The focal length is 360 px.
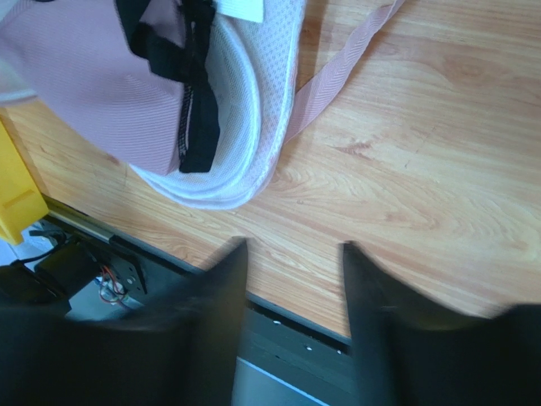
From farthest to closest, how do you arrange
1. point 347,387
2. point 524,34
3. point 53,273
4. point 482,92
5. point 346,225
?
point 53,273, point 347,387, point 346,225, point 482,92, point 524,34

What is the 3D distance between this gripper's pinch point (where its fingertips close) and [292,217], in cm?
14.0

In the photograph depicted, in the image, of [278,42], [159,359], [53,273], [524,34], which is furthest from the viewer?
[53,273]

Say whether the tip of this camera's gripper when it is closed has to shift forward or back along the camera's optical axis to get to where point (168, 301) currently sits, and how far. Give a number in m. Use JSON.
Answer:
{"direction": "back", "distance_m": 0.064}

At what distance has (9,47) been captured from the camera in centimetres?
23.4

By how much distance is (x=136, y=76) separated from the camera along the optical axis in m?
0.23

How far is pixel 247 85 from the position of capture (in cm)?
20.9

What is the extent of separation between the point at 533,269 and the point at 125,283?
49.1cm

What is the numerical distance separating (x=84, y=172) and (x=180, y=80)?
27.5 centimetres

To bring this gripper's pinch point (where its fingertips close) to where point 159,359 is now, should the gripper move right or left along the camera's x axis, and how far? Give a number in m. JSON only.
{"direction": "left", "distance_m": 0.026}

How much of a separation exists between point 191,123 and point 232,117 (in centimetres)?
2.5

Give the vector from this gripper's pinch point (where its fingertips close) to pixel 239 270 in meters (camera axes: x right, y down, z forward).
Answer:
(-0.019, 0.003, -0.040)

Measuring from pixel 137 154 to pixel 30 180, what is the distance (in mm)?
341

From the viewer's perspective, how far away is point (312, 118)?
0.747ft

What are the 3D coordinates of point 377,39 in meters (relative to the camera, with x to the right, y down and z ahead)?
(0.054, -0.083, 0.180)

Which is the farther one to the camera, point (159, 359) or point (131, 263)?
point (131, 263)

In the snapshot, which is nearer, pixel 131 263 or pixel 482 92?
pixel 482 92

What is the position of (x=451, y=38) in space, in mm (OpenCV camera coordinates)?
(84, -77, 162)

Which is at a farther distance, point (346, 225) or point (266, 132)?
point (346, 225)

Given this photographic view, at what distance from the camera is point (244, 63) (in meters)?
0.20

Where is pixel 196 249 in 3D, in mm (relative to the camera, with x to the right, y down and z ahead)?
(-78, 50, 395)

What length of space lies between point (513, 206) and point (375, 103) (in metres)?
0.10

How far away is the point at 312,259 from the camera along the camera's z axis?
1.002 ft

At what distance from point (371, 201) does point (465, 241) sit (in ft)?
0.21

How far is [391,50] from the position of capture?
7.08 inches

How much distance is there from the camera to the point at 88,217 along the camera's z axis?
0.51m

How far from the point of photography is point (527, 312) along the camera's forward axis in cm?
3.2
